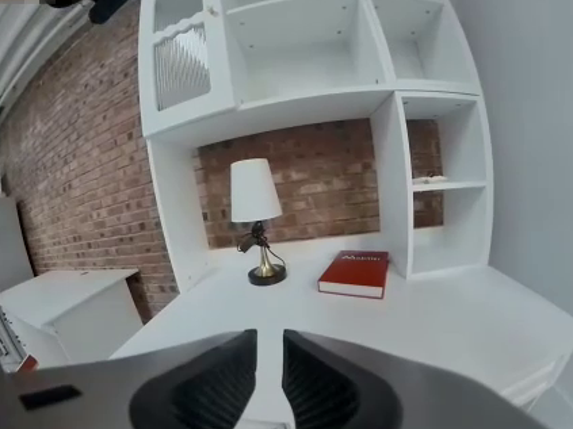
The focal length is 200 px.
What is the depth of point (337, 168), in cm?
75.7
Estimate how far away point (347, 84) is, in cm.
62.3
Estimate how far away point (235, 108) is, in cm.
47.1
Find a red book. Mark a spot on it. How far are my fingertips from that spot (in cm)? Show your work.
Where the fingertips would meet: at (257, 323), depth ≈ 10.7 cm
Red book: at (355, 272), depth ≈ 53.7 cm
Ahead = object depth - fingertip depth = 53.7 - 10.7 = 43.0 cm
Right of the fingertips ≈ 24.7 cm
Down from the fingertips ≈ 7.3 cm
Straight-line distance = √(ahead² + right² + down²) = √(43.0² + 24.7² + 7.3²) = 50.1 cm
